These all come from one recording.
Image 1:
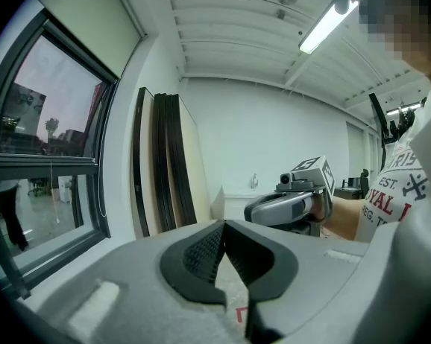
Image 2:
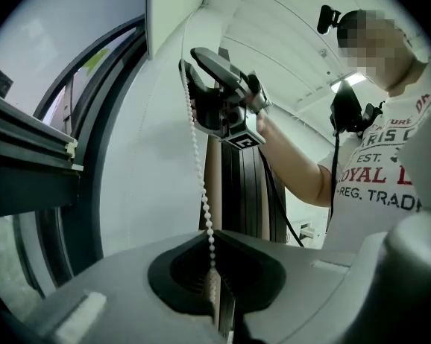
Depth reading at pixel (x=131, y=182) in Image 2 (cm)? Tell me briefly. About 21 cm.
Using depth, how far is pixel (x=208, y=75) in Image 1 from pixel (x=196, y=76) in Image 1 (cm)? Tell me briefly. They're about 22 cm apart.
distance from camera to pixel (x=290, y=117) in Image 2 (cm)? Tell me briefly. I'd estimate 201 cm.
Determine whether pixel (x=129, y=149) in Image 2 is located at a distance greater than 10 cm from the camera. yes
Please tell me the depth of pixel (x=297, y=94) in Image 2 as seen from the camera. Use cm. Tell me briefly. The camera is 159 cm from pixel (x=297, y=94) in Image 2.
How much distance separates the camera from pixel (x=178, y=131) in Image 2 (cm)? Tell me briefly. Estimated at 26 cm.
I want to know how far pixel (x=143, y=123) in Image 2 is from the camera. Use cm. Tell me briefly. 24 cm from the camera.
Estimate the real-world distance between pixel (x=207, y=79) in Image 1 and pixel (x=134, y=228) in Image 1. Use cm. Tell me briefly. approx 238 cm
